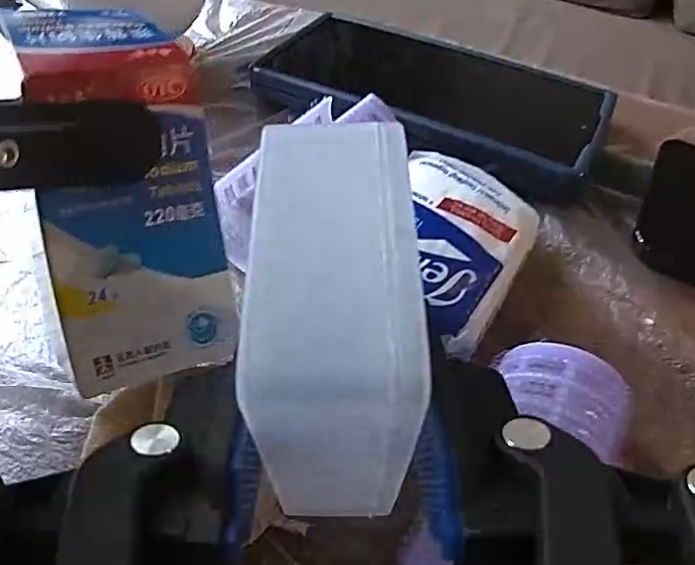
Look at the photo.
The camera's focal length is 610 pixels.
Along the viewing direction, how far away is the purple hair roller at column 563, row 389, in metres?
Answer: around 0.143 metres
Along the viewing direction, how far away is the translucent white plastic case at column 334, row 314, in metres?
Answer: around 0.081 metres
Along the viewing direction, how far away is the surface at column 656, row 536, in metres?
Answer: around 0.068 metres
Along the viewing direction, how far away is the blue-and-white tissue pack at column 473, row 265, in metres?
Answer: around 0.180 metres
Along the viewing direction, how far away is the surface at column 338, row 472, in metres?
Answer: around 0.097 metres
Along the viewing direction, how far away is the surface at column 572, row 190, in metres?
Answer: around 0.210 metres
